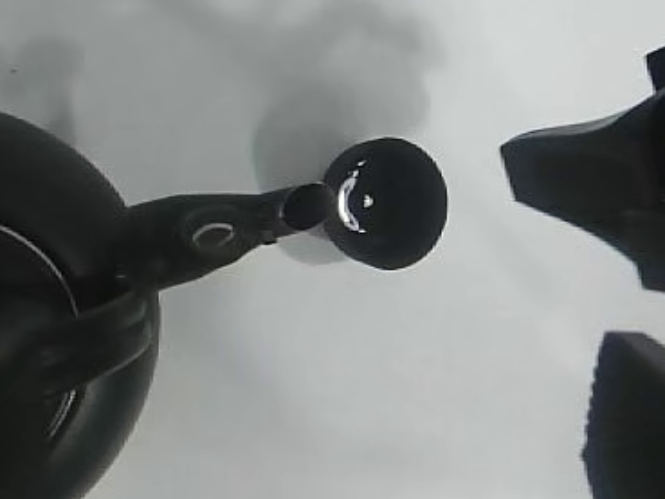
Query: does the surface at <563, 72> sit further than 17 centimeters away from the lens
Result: Yep.
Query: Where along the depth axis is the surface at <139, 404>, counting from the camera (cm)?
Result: 27 centimeters.
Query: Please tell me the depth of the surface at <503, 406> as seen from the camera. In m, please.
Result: 0.41 meters.
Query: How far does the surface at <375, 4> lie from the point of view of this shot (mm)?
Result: 377 millimeters.
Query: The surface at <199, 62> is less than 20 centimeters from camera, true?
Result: Nope.
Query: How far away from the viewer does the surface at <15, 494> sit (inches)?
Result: 4 inches.
